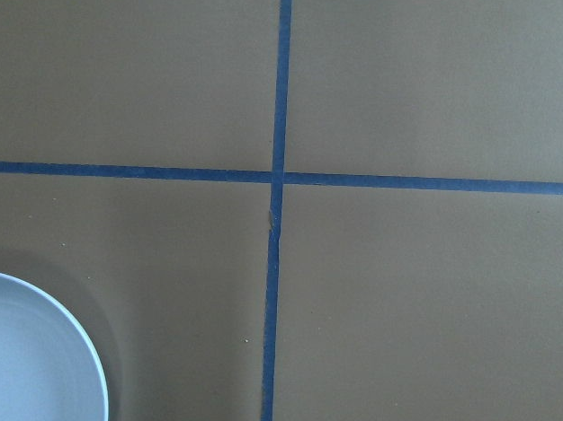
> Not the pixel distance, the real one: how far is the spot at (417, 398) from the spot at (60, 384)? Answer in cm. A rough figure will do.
31 cm
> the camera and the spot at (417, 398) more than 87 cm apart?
no
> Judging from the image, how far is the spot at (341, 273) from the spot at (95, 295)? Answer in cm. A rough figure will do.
22 cm
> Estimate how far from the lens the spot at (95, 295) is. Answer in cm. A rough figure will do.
36 cm
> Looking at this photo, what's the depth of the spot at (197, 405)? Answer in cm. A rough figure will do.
36 cm
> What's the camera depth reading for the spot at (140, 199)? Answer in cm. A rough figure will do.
37 cm
